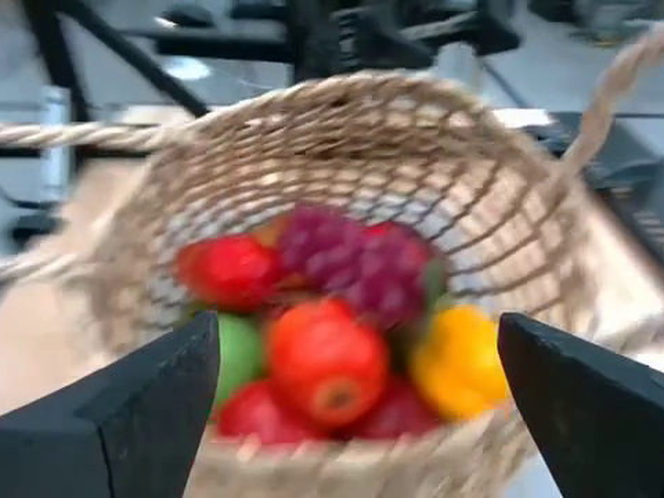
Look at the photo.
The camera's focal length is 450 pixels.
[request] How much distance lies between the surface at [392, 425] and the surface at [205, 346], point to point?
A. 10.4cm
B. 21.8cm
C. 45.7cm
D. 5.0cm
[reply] B
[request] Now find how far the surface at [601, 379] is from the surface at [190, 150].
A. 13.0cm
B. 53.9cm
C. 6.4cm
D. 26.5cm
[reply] D
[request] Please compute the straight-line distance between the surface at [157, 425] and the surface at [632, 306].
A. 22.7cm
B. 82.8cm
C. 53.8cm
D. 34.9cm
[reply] C
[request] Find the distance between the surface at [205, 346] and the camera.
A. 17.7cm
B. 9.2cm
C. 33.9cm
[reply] B
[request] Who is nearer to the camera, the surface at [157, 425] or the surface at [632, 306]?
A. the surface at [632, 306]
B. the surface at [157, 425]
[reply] B
